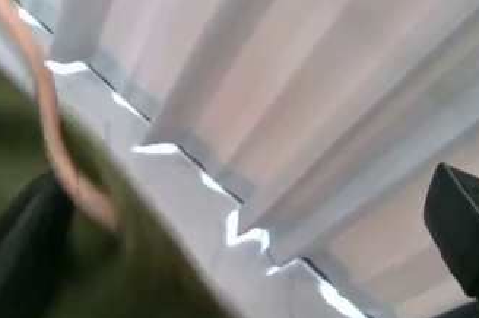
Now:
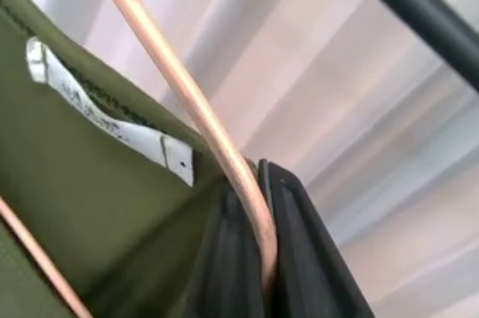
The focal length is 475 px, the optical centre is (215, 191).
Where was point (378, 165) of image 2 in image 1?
[412, 115]
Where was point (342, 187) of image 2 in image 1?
[374, 139]
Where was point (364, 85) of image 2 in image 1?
[398, 31]
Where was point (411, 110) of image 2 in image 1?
[447, 55]
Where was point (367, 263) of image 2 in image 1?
[398, 217]
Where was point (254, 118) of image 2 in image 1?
[284, 71]
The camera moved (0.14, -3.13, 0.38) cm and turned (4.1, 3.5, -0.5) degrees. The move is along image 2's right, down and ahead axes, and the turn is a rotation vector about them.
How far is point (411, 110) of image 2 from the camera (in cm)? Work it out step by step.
Same point in image 1: (447, 55)
Lens distortion: small
Corrected for the turn = (447, 55) rotated by (-4.1, -3.5, 0.5) degrees = (409, 96)
Shift in y = 96 - 110 = -14 px
Pixels from centre = 96 - 191 = -95 px
Depth = (focal length × move down - pixels from centre × move ahead) / shift = (475 × (-3.13) - (-95) × 0.38) / (-14) = (-1486.75 - (-36.1)) / (-14) = -1450.65 / (-14) = 103.6 cm
